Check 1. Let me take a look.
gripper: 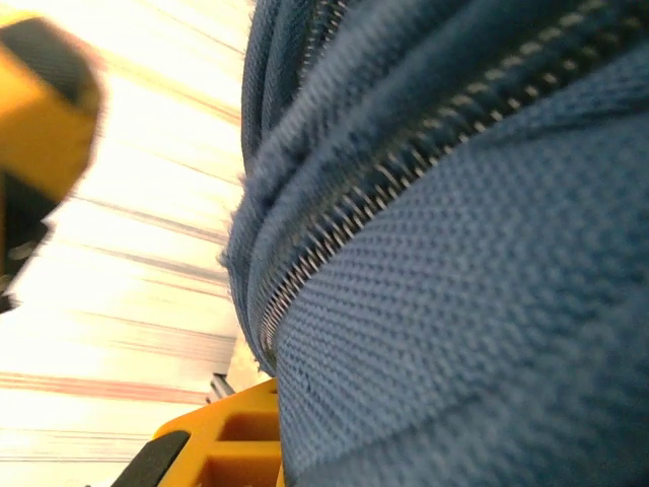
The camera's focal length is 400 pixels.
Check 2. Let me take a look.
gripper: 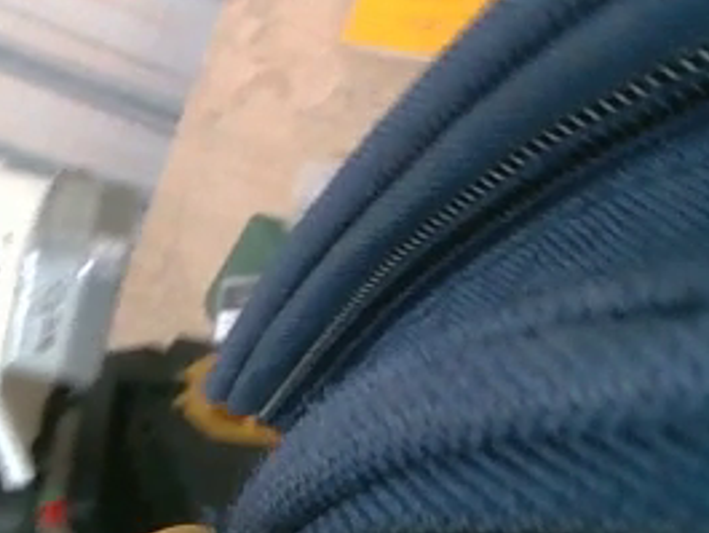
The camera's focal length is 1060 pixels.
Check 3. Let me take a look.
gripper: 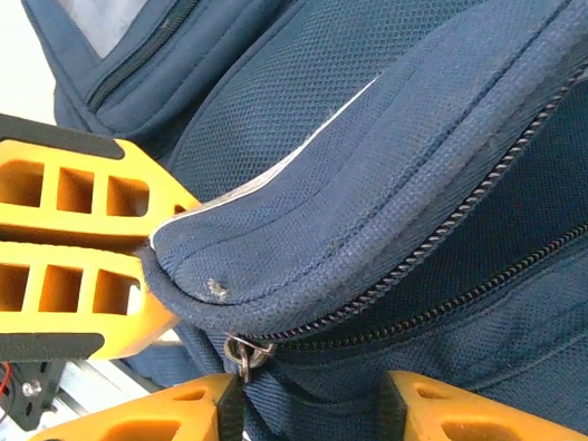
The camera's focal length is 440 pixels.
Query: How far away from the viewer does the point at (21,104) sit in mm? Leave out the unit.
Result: 403
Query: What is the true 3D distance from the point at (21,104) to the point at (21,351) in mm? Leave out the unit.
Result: 385
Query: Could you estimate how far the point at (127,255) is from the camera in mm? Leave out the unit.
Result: 114
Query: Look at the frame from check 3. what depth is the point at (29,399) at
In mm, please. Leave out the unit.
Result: 333
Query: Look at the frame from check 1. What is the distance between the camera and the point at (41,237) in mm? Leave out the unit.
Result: 162
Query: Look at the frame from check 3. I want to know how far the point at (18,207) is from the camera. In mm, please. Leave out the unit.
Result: 100
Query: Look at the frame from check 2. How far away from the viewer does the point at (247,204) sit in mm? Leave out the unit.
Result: 649
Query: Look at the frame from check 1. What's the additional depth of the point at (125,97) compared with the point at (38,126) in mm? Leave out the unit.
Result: 523
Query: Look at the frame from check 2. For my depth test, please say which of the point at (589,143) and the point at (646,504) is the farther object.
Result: point at (589,143)
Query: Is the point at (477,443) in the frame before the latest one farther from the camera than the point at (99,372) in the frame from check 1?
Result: No
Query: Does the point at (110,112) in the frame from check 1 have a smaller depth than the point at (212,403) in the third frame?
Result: No
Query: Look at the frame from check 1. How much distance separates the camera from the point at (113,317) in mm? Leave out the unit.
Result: 664
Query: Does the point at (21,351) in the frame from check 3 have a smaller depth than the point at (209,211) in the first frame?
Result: Yes
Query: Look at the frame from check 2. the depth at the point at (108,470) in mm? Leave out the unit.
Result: 267
